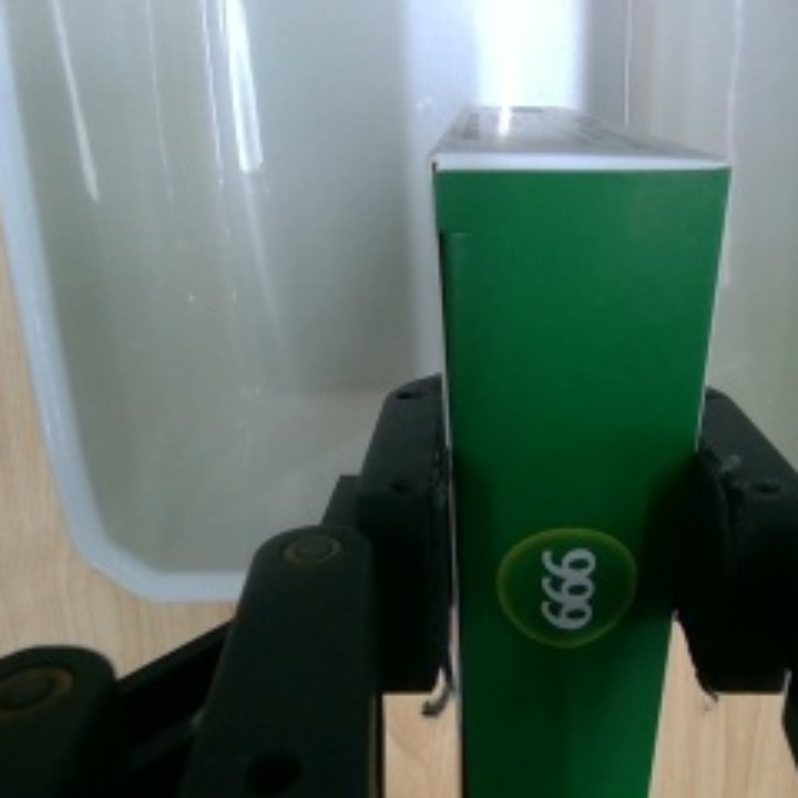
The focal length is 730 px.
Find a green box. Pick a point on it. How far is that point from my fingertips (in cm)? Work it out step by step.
Where the fingertips would meet: at (551, 440), depth ≈ 11.2 cm
Green box: at (580, 207), depth ≈ 7.5 cm
Forward = object depth - fingertip depth = 7.5 - 11.2 = -3.7 cm
Right of the fingertips ≈ 0.0 cm
Down from the fingertips ≈ -2.6 cm
Distance = √(forward² + right² + down²) = √((-3.7)² + 0.0² + (-2.6)²) = 4.5 cm
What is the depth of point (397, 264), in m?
0.272
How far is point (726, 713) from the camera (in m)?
0.354
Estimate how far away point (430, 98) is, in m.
0.258
